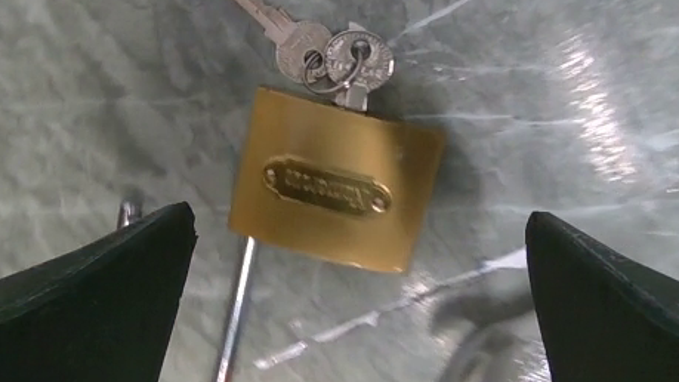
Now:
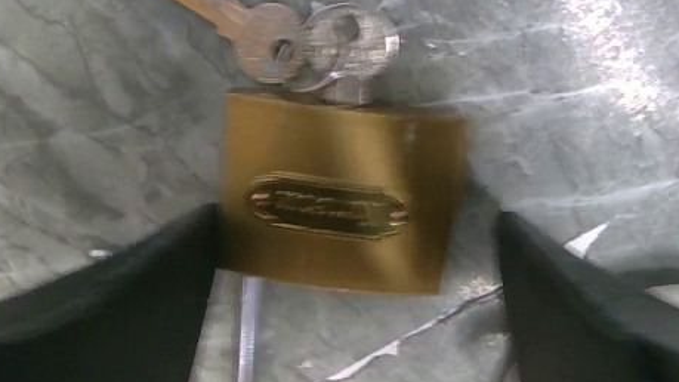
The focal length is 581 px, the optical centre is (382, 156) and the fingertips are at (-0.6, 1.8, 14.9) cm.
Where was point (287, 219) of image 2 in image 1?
[293, 195]
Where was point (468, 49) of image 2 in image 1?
[467, 76]
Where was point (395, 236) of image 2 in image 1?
[377, 220]
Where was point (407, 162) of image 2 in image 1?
[395, 160]
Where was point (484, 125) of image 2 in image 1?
[472, 139]
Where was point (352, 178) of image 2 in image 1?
[349, 167]
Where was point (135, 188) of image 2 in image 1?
[179, 152]
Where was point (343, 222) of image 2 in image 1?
[338, 203]
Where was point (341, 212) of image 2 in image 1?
[337, 194]
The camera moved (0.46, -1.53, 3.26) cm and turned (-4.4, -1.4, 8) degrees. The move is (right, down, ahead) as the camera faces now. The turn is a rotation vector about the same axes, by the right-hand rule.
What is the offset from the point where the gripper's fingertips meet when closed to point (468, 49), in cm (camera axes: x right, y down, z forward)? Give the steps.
Match in image 1: (467, 76)
Lens distortion: small
Without the rotation = (467, 76) rotated by (4.4, 1.4, -8) degrees = (468, 17)
Shift in y = 17 − 49 = -32 px
Pixels from centre = 17 − 156 = -139 px
Depth = (focal length × move down − pixels from centre × move ahead) ÷ shift = (581 × (-1.53) − (-139) × 3.26) ÷ (-32) = (-888.93 − (-453.14)) ÷ (-32) = -435.79 ÷ (-32) = 13.6 cm
Right of the camera = (x − centre x) × depth ÷ focal length = (468 − 382) × 13.6 ÷ 581 = 2.0 cm
Down from the camera = (y − centre y) × depth ÷ focal length = (49 − 156) × 13.6 ÷ 581 = -2.5 cm
From the fingertips = (right, down, depth) − fingertips = (2.0, -2.5, 13.6) − (-0.6, 1.8, 14.9) = (2.6, -4.3, -1.3) cm
Between the fingers? no
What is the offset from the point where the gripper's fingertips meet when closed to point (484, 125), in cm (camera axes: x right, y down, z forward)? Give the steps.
Match in image 1: (472, 139)
Lens distortion: small
Without the rotation = (472, 139) rotated by (4.4, 1.4, -8) degrees = (481, 81)
Shift in y = 81 − 125 = -44 px
Pixels from centre = 81 − 156 = -75 px
Depth = (focal length × move down − pixels from centre × move ahead) ÷ shift = (581 × (-1.53) − (-75) × 3.26) ÷ (-44) = (-888.93 − (-244.5)) ÷ (-44) = -644.43 ÷ (-44) = 14.6 cm
Right of the camera = (x − centre x) × depth ÷ focal length = (484 − 382) × 14.6 ÷ 581 = 2.6 cm
Down from the camera = (y − centre y) × depth ÷ focal length = (125 − 156) × 14.6 ÷ 581 = -0.8 cm
From the fingertips = (right, down, depth) − fingertips = (2.6, -0.8, 14.6) − (-0.6, 1.8, 14.9) = (3.2, -2.6, -0.3) cm
Between the fingers? no
